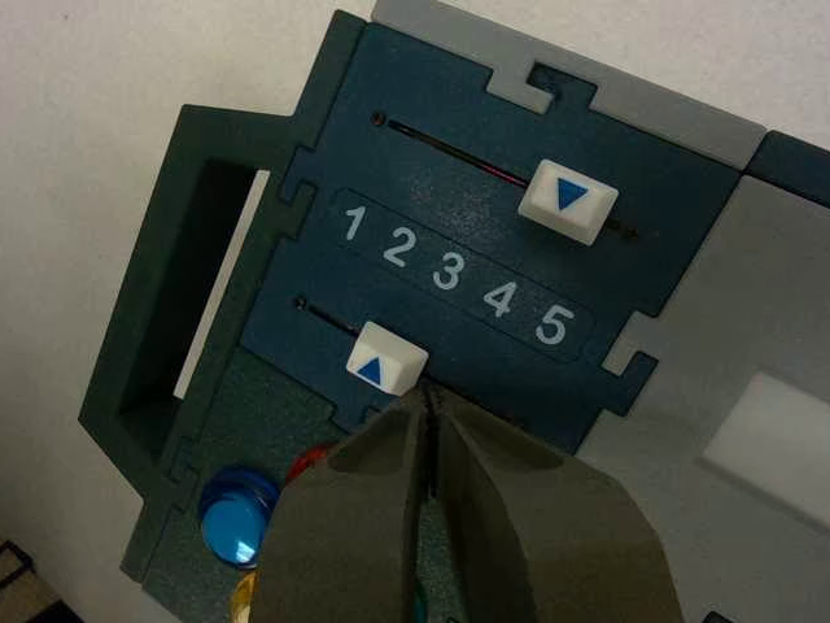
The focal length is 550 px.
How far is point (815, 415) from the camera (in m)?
0.124
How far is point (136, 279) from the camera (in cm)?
18.0
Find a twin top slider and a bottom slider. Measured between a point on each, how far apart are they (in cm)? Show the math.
Twin top slider: at (568, 200), depth ≈ 12.1 cm
Bottom slider: at (384, 360), depth ≈ 14.0 cm
Offset across the image ≈ 5.5 cm
Depth offset = 14.0 - 12.1 = 1.9 cm
Total distance = √(offset across the image² + depth offset²) = √(5.5² + 1.9²) = 5.8 cm
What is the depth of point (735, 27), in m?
0.194
